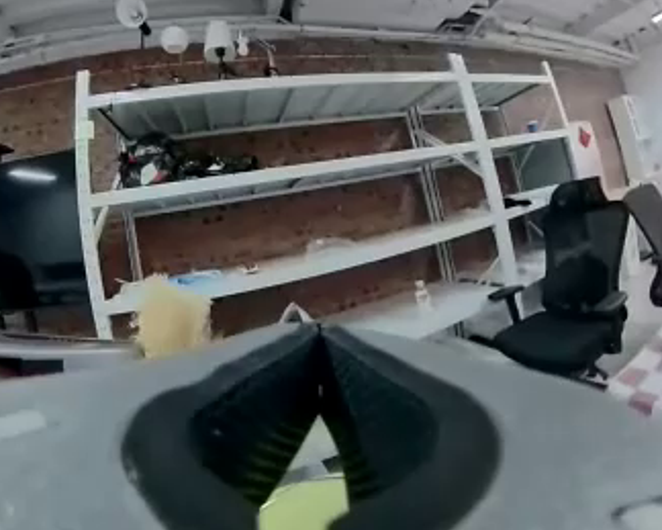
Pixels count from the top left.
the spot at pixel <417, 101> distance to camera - 1.90 meters.
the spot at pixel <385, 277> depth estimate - 2.18 meters.
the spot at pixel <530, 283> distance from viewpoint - 1.68 meters.
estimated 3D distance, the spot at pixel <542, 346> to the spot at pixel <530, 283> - 0.50 meters.
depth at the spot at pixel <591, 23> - 2.34 meters.
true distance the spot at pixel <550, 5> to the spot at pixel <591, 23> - 0.86 meters.
